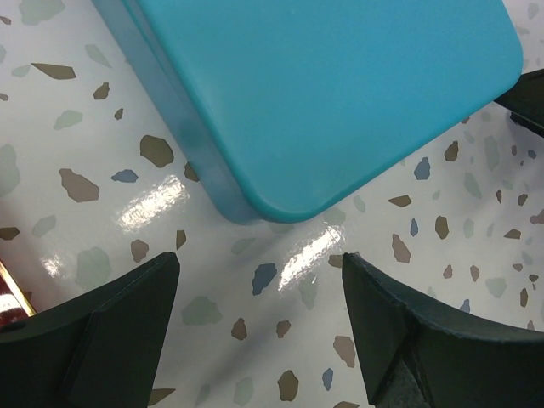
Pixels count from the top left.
For this image, determine the depth of the spot at pixel (309,14). Report lengths in inches. -> Around 5.3 inches.
Measure the spot at pixel (256,225) to the spot at pixel (473,72), straight line. Report lengths in inches. -> Around 5.4 inches.
What's the depth of the spot at pixel (473,72) in this frame, in inches? -> Around 6.5 inches.
Identify the one closer to the camera: the spot at pixel (256,225) or the spot at pixel (53,241). -> The spot at pixel (53,241).
how far is the spot at pixel (309,14) from the spot at pixel (421,346) in real life
Report lengths in inches. -> Around 5.0 inches.
How far off is the spot at pixel (277,297) from whoever took this picture, in inches? -> Around 7.3 inches.
Could you estimate how far the spot at pixel (421,346) is from the camera, in inches? -> Around 2.8 inches.
